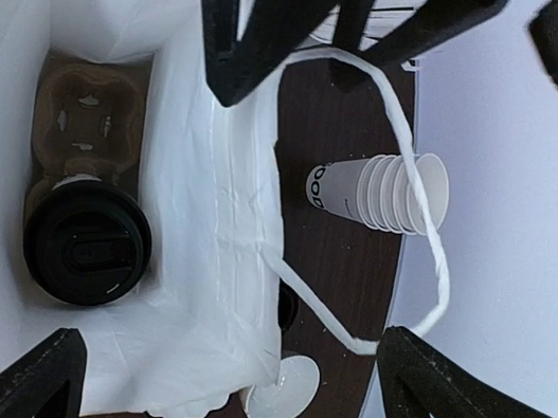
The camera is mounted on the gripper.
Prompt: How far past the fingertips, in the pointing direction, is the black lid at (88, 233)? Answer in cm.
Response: 11.5

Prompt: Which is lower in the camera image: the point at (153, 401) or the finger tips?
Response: the point at (153, 401)

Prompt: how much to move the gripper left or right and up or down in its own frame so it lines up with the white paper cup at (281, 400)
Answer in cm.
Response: right: 7.5, down: 39.1

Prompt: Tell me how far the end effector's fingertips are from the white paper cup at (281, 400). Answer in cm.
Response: 44.4

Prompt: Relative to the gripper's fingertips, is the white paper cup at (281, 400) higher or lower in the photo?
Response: lower

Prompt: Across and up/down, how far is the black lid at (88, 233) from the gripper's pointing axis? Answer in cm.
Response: left: 8.9, down: 3.8

